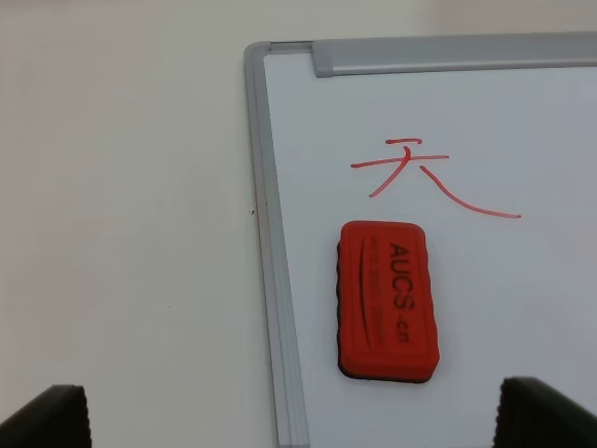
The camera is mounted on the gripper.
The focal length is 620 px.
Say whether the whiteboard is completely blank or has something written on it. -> Has something written on it
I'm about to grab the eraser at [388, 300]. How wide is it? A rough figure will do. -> Something like 59 millimetres.
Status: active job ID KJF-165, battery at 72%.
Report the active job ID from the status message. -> The active job ID is KJF-165.
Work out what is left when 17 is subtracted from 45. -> 28
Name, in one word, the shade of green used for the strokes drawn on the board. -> Red
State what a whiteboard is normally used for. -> It is used for writing or drawing with markers that can be wiped off.
